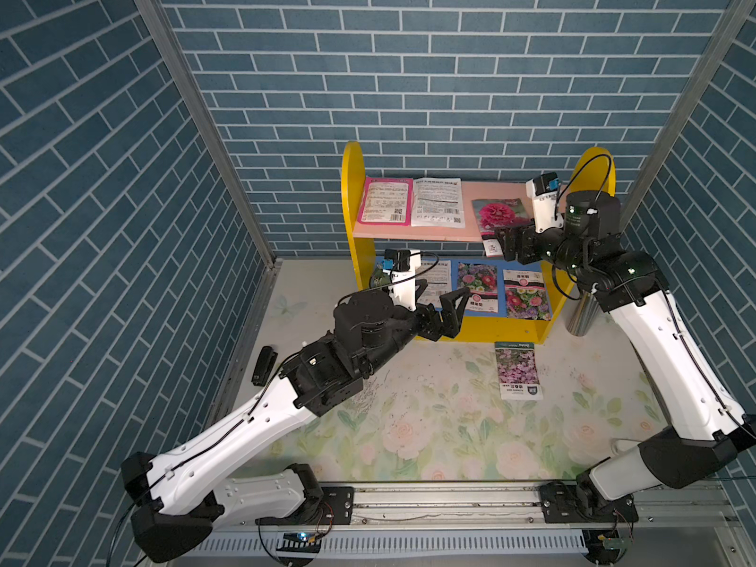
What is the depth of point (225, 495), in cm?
49.2
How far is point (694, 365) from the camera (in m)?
0.423
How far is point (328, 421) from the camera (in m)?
0.873
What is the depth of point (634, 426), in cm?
86.5
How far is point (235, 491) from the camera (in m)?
0.511
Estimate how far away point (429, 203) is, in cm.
76.6
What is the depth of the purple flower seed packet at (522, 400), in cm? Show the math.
Opposite edges: (501, 399), (542, 400)
Physical span: about 10.8 cm
Span in the image = sqrt((542 - 501)^2 + (400 - 399)^2) = 41 px
Focal length: about 350 px
Distance = focal length * physical span / span in the image = 350 * 10.8 / 41 = 92.2 cm
